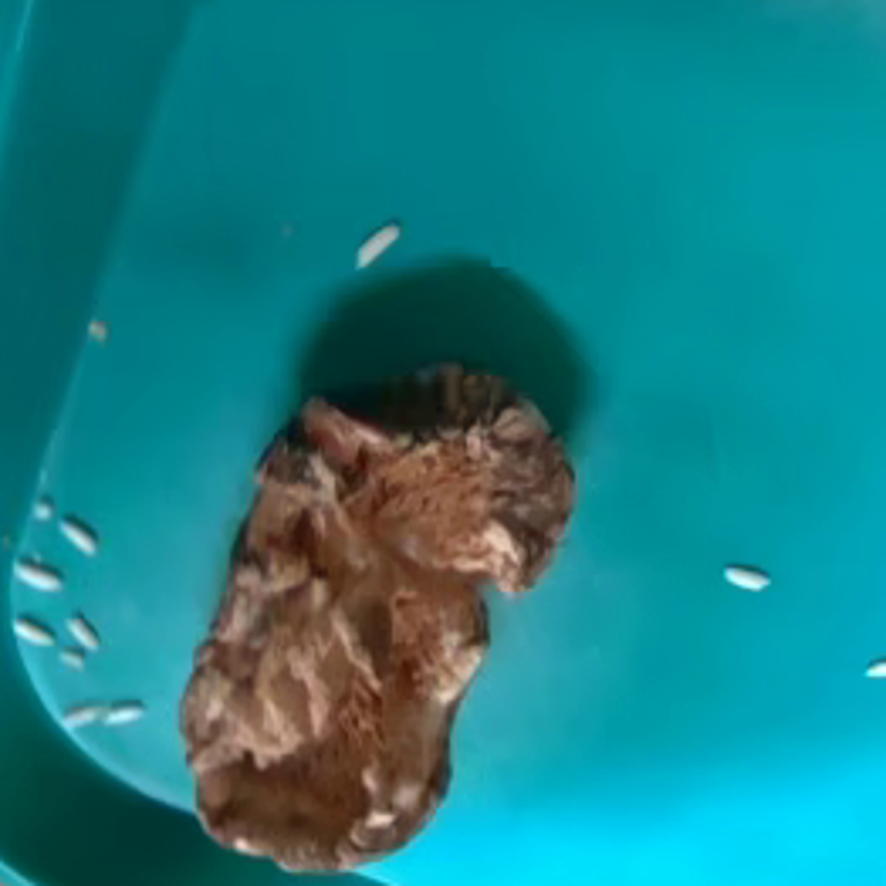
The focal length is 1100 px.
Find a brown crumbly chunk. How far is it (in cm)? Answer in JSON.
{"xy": [410, 508], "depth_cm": 13.6}
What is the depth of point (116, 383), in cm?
14.3
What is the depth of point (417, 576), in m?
0.142
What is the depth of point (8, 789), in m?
0.161
